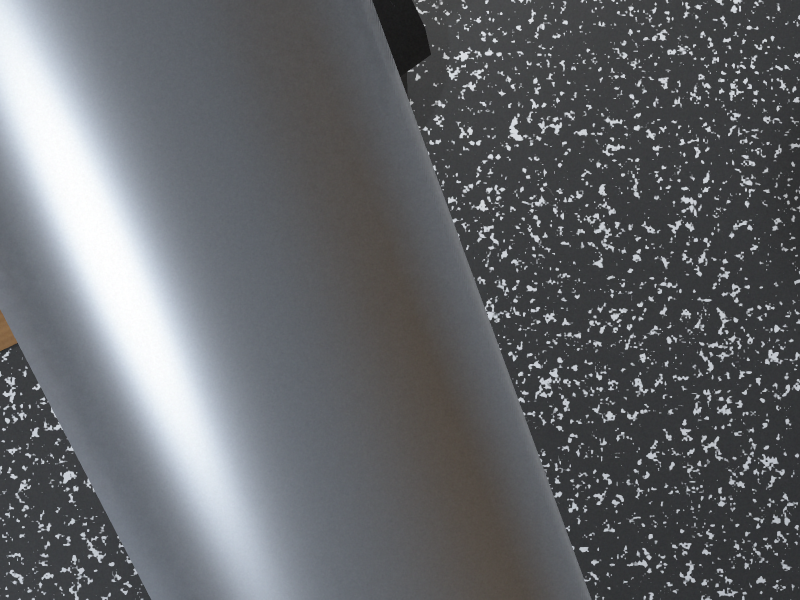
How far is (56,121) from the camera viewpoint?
164mm

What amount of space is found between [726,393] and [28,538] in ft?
1.234

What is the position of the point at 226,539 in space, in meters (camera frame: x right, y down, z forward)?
(-0.029, 0.040, 0.189)

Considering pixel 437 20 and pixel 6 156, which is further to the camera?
pixel 437 20

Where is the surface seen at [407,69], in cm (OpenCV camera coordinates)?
(0.3, -9.7, 47.2)

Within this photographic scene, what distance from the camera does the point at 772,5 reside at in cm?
60.6

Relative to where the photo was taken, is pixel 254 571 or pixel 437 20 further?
pixel 437 20

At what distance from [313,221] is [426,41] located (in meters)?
0.301

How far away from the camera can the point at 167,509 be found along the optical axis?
19.0cm

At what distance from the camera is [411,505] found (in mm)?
192

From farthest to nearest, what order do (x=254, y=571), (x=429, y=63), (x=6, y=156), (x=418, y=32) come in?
1. (x=429, y=63)
2. (x=418, y=32)
3. (x=254, y=571)
4. (x=6, y=156)

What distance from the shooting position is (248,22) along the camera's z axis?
0.551 feet

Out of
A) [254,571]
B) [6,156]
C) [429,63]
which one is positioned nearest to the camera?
[6,156]

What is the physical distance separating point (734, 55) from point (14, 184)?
50.9 centimetres

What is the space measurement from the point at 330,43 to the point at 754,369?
1.540 ft

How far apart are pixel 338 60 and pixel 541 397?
1.420ft

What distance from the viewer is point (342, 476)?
18.6 centimetres

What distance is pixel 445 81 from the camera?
0.603 meters

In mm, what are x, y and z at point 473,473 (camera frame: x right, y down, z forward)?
(13, 31, 199)

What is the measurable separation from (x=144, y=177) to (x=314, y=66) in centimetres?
3.2

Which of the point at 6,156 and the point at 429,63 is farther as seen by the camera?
the point at 429,63

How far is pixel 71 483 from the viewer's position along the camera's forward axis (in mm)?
590

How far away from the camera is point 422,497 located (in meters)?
0.193
